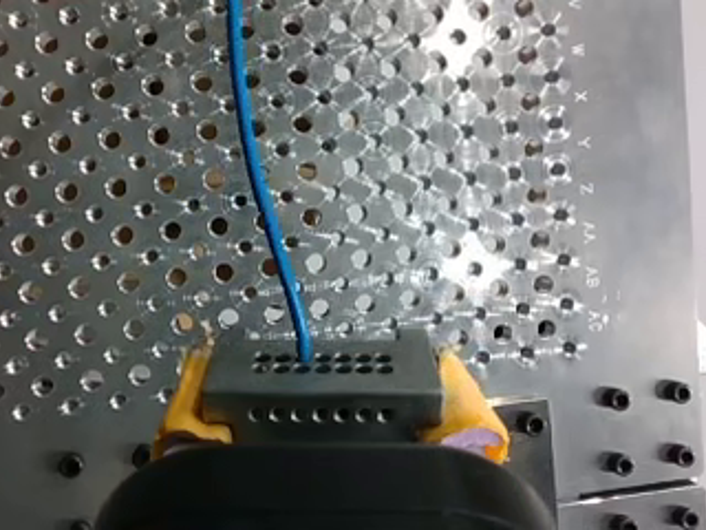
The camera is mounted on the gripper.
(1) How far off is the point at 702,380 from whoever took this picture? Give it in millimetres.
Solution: The depth is 336 mm.
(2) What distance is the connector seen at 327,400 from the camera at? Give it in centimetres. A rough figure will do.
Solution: The depth is 11 cm.
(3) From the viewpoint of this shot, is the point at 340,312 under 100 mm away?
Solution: nope
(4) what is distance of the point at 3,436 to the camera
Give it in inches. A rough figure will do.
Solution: Roughly 11 in from the viewpoint.
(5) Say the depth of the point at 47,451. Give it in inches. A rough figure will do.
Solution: It's about 11 in away.
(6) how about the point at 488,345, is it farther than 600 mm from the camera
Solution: nope
